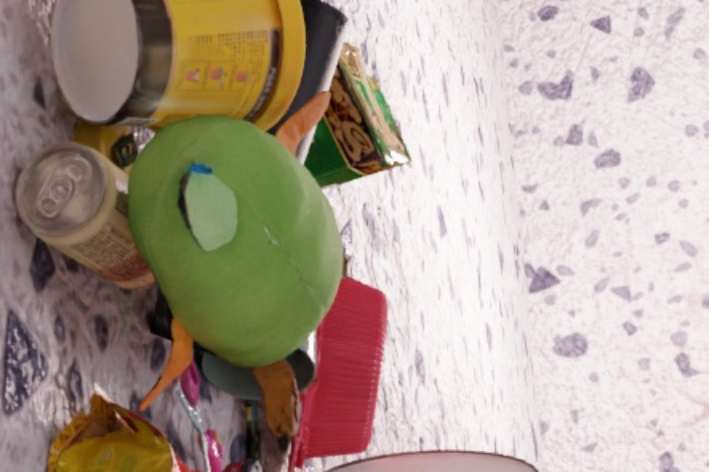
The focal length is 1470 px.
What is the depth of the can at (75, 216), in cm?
85.2
